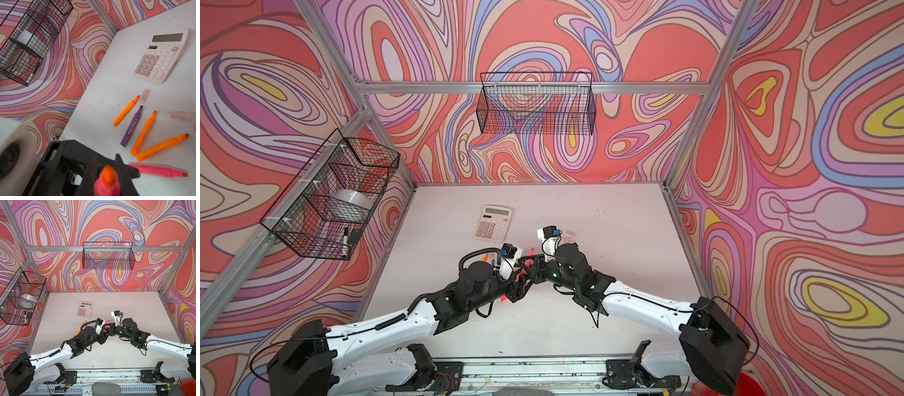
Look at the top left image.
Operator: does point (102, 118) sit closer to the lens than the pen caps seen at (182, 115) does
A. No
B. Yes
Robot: A. No
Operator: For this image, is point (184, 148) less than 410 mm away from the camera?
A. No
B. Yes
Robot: B. Yes
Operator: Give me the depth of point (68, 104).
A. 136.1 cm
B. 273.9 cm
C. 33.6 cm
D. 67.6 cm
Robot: D. 67.6 cm
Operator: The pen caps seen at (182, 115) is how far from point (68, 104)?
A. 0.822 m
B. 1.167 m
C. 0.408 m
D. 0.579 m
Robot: D. 0.579 m
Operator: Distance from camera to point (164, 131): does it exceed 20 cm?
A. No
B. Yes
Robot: B. Yes
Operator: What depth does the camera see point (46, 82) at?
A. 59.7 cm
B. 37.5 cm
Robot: A. 59.7 cm
